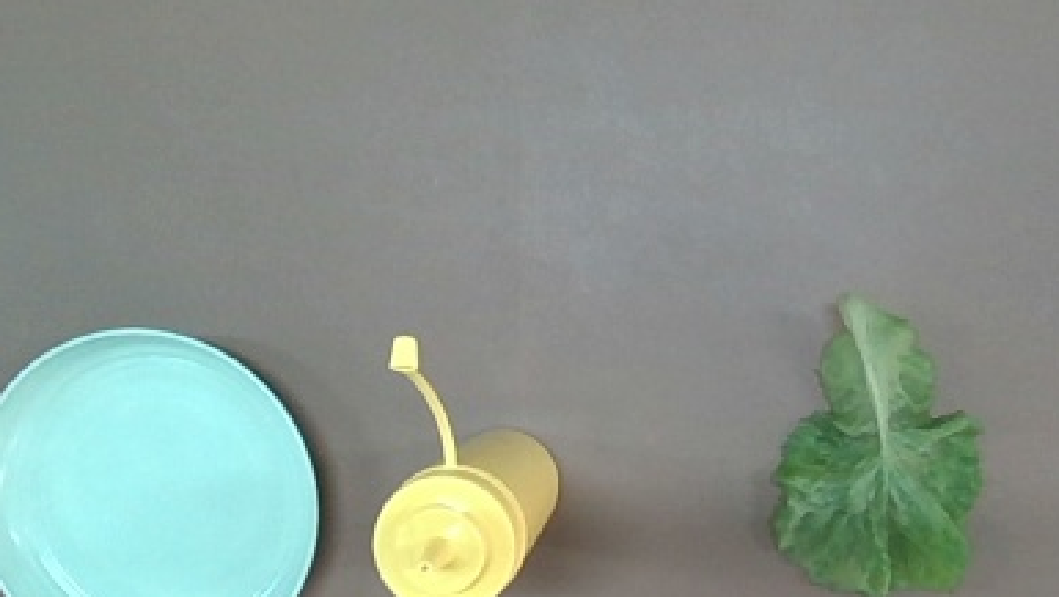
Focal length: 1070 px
(1) Filling the blank in 'the yellow squeeze bottle at x=457, y=529 is to the ___ of the lettuce', which word makes it false, right or left?
Solution: Right.
(2) In Hebrew reading order, which of the lettuce or the yellow squeeze bottle at x=457, y=529 would be read last?
Solution: The yellow squeeze bottle.
(3) In a selfie-style mirrored version of this photo, is the plate at x=147, y=515 on the left side?
Solution: No.
(4) If you cut the photo in half but wanted to keep the plate at x=147, y=515, which half would you throw away, left or right?
Solution: Right.
